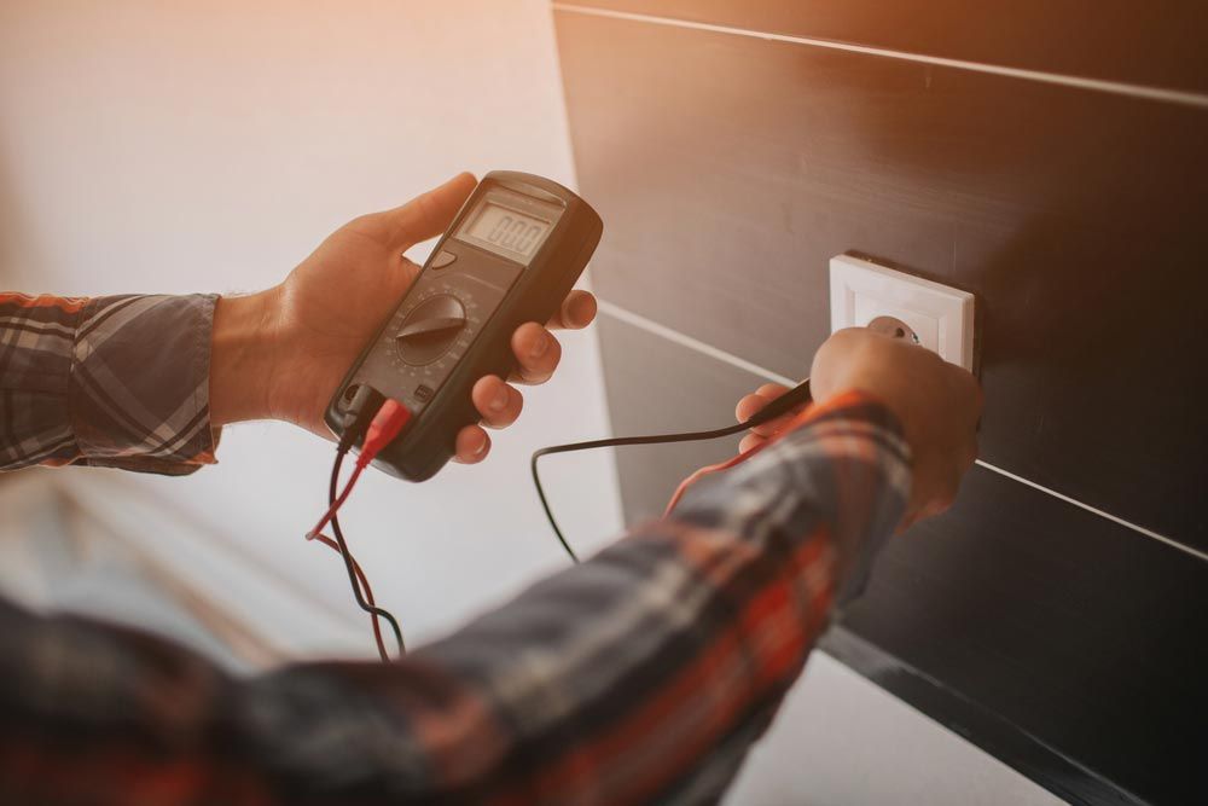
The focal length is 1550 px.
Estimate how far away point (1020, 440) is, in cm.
71.7
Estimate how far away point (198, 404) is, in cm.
80.5
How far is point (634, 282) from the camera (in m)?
0.88
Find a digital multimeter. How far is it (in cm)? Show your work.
Location: (470, 313)
Edge pixels: (373, 463), (559, 185)
Size in pixels = √((559 − 373)² + (463 − 185)²) = 334 px
Real size ≈ 16.5 cm
Depth = focal length × real size / size in pixels = 1550 × 16.5 / 334 = 76.6 cm
